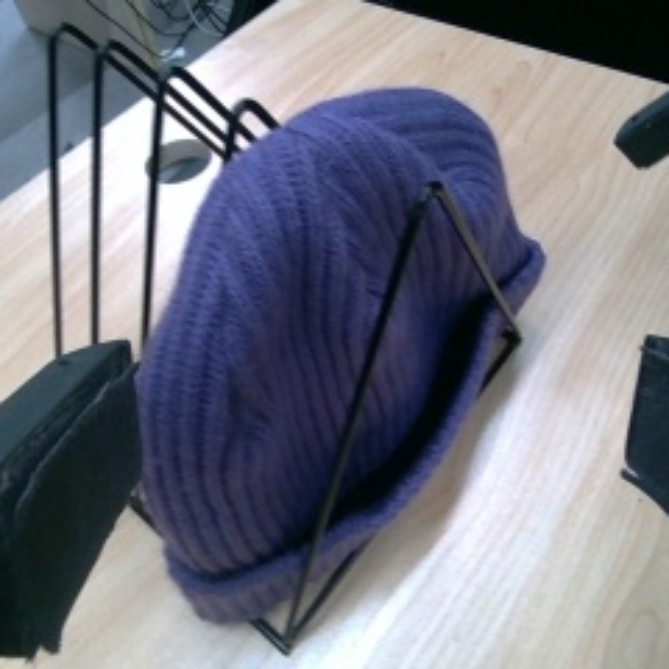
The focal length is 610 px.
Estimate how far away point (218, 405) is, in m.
0.154
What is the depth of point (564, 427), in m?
0.293
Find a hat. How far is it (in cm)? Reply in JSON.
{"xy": [316, 321], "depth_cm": 16.7}
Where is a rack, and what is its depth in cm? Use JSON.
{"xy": [366, 380], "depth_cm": 16.8}
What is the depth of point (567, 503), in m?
0.273
